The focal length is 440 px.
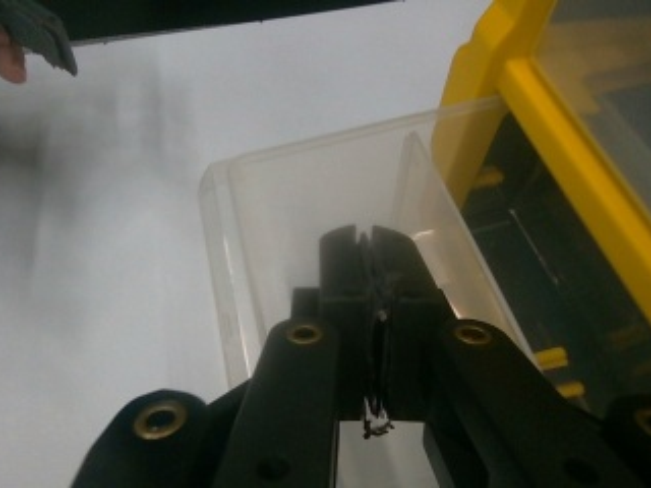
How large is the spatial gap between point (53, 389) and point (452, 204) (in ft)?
0.67

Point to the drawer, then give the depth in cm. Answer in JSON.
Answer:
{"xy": [296, 204], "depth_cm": 17.4}

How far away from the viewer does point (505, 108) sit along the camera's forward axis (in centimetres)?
16.1

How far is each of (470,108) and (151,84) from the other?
252 mm

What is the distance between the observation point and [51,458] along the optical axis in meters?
0.20

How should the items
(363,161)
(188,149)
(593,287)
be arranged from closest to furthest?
(363,161) → (593,287) → (188,149)

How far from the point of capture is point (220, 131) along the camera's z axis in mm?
296

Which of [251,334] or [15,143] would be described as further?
[15,143]

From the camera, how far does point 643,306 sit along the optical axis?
0.11 m

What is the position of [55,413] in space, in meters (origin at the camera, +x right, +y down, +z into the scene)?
(-0.127, 0.080, 0.205)

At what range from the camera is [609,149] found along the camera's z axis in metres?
0.12

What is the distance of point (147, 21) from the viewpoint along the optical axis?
36.2 cm

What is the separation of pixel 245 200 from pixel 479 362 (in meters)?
0.11

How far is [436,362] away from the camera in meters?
0.07

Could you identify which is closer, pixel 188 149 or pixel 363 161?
pixel 363 161

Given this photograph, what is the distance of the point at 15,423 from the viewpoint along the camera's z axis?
0.20 m

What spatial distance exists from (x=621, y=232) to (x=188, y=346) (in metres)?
0.19

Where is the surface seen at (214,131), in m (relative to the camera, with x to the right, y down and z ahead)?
(-0.075, -0.076, 0.296)
